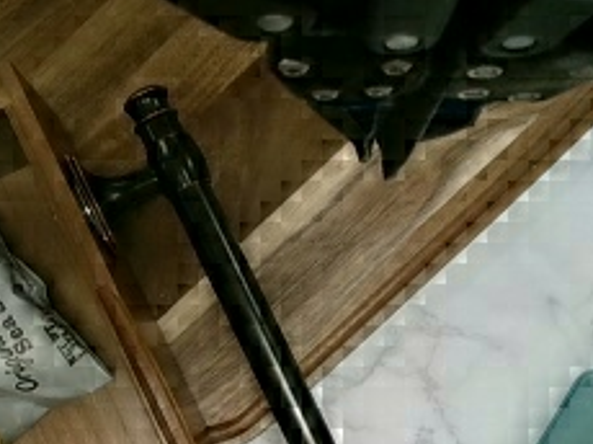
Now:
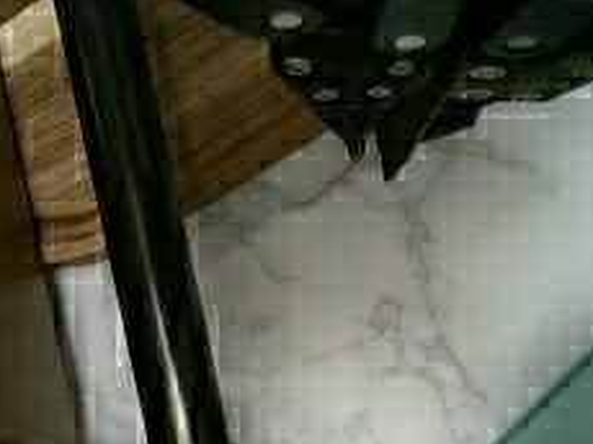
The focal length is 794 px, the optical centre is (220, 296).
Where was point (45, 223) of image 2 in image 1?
[212, 429]
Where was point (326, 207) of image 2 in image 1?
[374, 381]
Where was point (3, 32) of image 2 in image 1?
[162, 320]
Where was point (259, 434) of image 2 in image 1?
out of view
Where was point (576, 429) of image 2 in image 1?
out of view
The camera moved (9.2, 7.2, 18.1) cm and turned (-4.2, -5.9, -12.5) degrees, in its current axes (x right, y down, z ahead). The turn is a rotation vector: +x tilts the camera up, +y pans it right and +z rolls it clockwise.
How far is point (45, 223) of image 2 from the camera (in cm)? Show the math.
In image 1: (212, 429)
Lens distortion: small
Corrected for the turn = (212, 429) rotated by (4.2, 5.9, 12.5) degrees = (271, 374)
Parallax in x = 271 - 45 = 226 px
Pixels from centre = 271 - 220 = 51 px
Depth = (focal length * move right - pixels from centre * move ahead) / parallax = (794 * 9.2 - 51 * 18.1) / 226 = (7304.8 - 923.1) / 226 = 6381.7 / 226 = 28.2 cm
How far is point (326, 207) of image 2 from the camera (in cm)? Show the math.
In image 1: (374, 381)
Lens distortion: small
Corrected for the turn = (374, 381) rotated by (4.2, 5.9, 12.5) degrees = (443, 365)
Parallax in y = 365 - 207 = 158 px
Pixels from centre = 365 - 296 = 69 px
Depth = (focal length * move down - pixels from centre * move ahead) / parallax = (794 * 7.2 - 69 * 18.1) / 158 = (5716.8 - 1248.9) / 158 = 4467.9 / 158 = 28.3 cm
